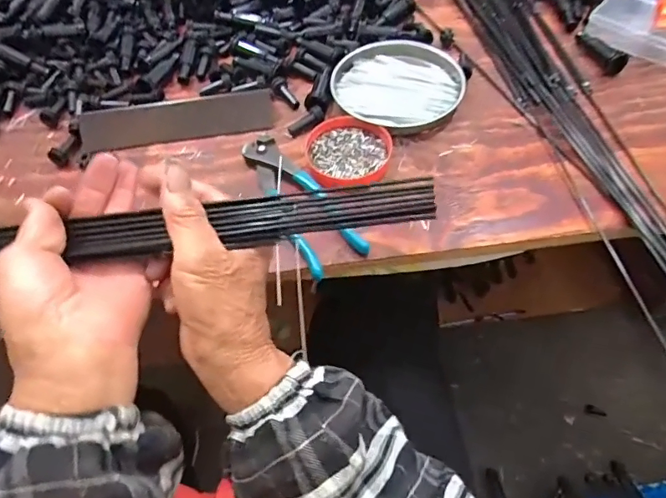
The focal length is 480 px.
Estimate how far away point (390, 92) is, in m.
0.496
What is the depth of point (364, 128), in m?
0.448
